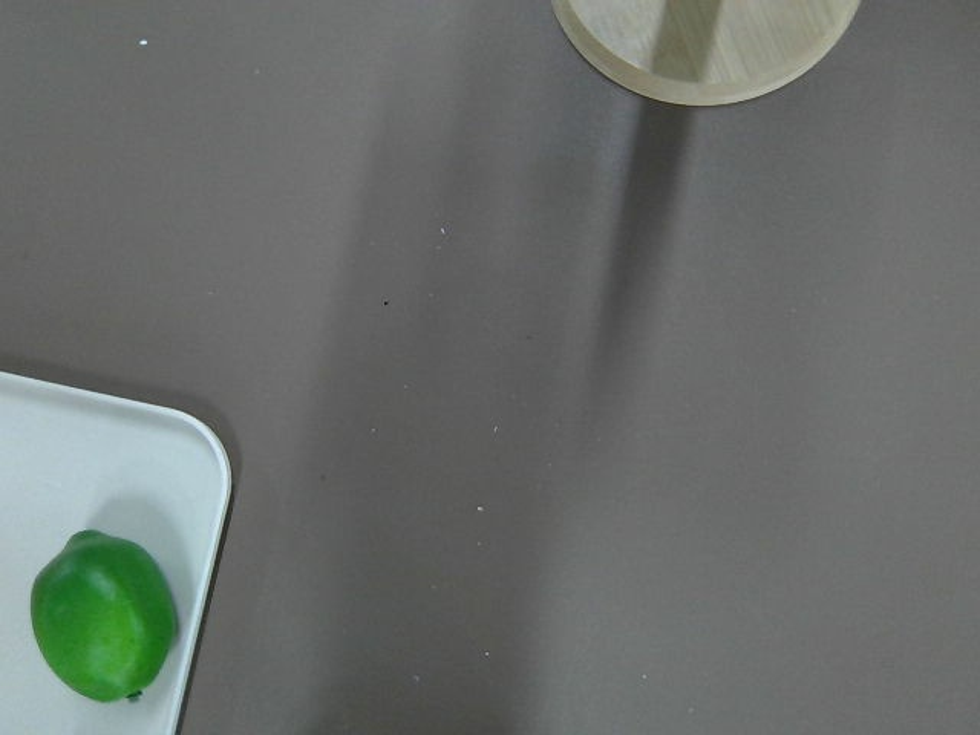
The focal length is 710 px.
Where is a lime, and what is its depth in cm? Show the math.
Pixel: (101, 617)
Edge pixels: (48, 565), (162, 668)
Apparent size = √((162 - 48)² + (668 - 565)²) = 154 px
True size ≈ 6.4 cm
Depth = focal length · true size / apparent size = 710 · 6.4 / 154 = 29.5 cm
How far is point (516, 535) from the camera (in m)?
0.324
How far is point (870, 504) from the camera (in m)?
0.313
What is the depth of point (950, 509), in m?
0.310
